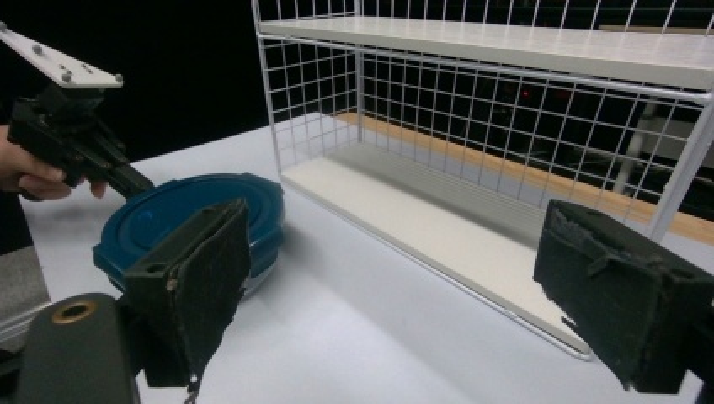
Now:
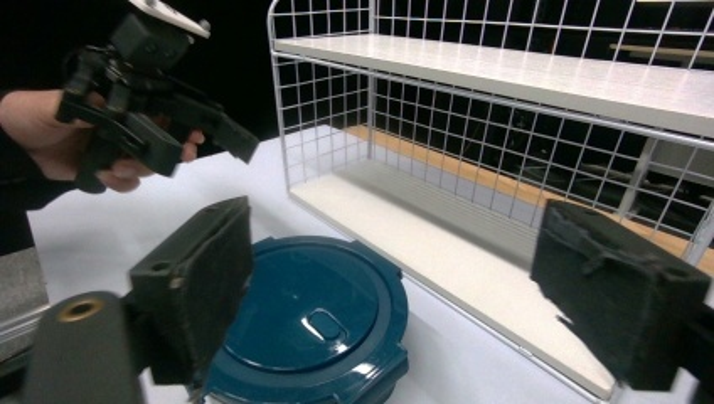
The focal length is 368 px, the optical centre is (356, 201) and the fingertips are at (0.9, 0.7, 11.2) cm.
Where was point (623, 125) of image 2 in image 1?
[606, 82]
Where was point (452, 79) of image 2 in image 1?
[437, 49]
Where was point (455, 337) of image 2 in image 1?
[444, 305]
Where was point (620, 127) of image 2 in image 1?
[604, 84]
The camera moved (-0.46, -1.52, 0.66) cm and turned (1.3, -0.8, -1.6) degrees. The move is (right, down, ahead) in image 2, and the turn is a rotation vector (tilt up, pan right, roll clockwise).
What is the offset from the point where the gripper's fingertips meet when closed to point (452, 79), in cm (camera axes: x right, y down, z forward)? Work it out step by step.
In image 1: (437, 49)
Lens distortion: small
With the camera's turn undone = (437, 49) rotated by (-1.3, 0.8, 1.6) degrees = (446, 61)
Shift in y = 61 − 79 = -18 px
Pixels from centre = 61 − 201 = -140 px
Depth = (focal length × move down − pixels from centre × move ahead) / shift = (368 × (-1.52) − (-140) × 0.66) / (-18) = (-559.36 − (-92.4)) / (-18) = -466.96 / (-18) = 25.9 cm
Right of the camera = (x − centre x) × depth / focal length = (452 − 356) × 25.9 / 368 = 6.8 cm
Down from the camera = (y − centre y) × depth / focal length = (79 − 201) × 25.9 / 368 = -8.6 cm
From the fingertips = (right, down, depth) − fingertips = (6.8, -8.6, 25.9) − (0.9, 0.7, 11.2) = (5.9, -9.3, 14.7) cm
Would closing now pinch that exact spot? no
